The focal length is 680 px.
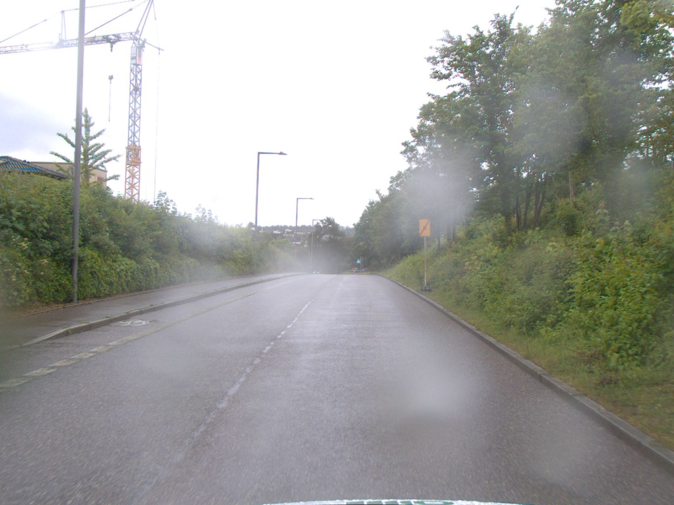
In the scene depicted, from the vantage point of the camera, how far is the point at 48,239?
618 inches

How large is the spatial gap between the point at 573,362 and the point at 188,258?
23.4 m

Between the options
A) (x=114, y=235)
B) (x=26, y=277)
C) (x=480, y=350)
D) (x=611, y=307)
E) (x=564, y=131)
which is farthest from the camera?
(x=114, y=235)

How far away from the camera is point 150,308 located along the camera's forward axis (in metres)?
17.6

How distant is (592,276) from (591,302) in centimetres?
45

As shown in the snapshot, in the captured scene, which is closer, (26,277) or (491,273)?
(26,277)

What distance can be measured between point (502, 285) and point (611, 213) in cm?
429

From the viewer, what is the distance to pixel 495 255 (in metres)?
19.6

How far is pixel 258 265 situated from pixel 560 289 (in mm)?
36236

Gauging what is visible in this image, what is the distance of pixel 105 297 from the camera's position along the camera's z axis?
18.6m

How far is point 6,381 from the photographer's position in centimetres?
791

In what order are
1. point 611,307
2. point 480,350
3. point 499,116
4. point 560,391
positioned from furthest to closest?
1. point 499,116
2. point 480,350
3. point 611,307
4. point 560,391

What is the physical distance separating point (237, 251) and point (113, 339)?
101 feet

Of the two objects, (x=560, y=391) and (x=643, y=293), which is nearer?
(x=560, y=391)

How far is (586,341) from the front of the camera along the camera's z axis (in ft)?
29.3

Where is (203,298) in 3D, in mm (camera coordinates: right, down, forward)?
(-4222, 1381, 21765)

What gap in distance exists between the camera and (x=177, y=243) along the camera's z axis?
88.6ft

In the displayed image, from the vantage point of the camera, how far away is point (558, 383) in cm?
763

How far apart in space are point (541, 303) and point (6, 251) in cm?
1058

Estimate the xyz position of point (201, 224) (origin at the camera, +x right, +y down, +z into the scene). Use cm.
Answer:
(-653, -130, 3312)

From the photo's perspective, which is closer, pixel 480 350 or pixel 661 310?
pixel 661 310

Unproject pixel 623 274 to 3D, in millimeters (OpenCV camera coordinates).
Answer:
(4112, 305, 9617)

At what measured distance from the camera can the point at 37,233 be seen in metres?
16.0
